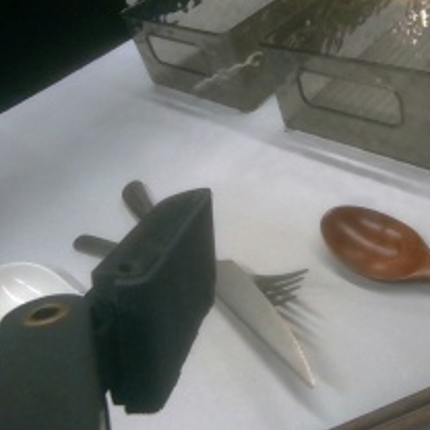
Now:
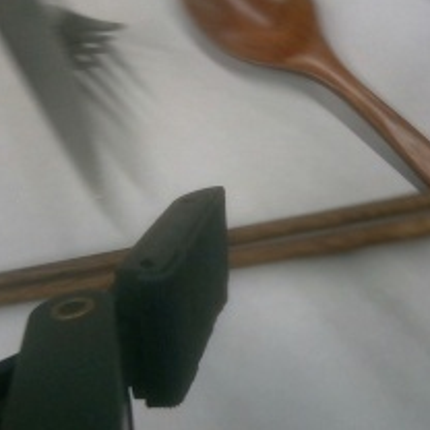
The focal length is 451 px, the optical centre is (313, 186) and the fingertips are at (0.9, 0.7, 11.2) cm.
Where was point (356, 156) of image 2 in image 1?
out of view
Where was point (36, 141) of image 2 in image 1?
[246, 364]
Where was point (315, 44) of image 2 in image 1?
[428, 259]
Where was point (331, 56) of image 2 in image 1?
out of view
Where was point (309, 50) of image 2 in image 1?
[425, 264]
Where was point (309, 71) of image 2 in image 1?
[429, 277]
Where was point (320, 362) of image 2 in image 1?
out of view
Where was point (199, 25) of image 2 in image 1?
[348, 266]
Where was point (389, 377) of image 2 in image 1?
out of view
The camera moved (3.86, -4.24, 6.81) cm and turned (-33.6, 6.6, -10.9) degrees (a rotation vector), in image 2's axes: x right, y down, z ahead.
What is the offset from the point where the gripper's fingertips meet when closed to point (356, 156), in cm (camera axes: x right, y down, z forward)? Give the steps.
In image 1: out of view, so can't triangulate
Depth ≈ 16.5 cm
Right of the camera = (x - centre x) * depth / focal length = (356 - 313) * 16.5 / 451 = 1.6 cm
Down from the camera = (y - centre y) * depth / focal length = (156 - 186) * 16.5 / 451 = -1.1 cm
From the fingertips = (right, down, depth) - fingertips = (1.6, -1.1, 16.5) - (0.9, 0.7, 11.2) = (0.7, -1.8, 5.3) cm
Between the fingers? no
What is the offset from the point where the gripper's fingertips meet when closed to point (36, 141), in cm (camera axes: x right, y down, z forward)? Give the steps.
In image 1: (246, 364)
Lens distortion: small
With the camera's turn undone = (246, 364) rotated by (33.6, -6.6, 10.9) degrees = (188, 71)
Shift in x = 188 - 36 = 152 px
Pixels from centre = 188 - 313 = -125 px
Depth = (focal length * move right - pixels from centre * move ahead) / shift = (451 * 3.86 - (-125) * 6.81) / 152 = (1740.86 - (-851.25)) / 152 = 2592.11 / 152 = 17.1 cm
Right of the camera ≈ -10.7 cm
Down from the camera ≈ -1.7 cm
From the fingertips = (right, down, depth) - fingertips = (-10.7, -1.7, 17.1) - (0.9, 0.7, 11.2) = (-11.6, -2.4, 5.9) cm
Between the fingers? no
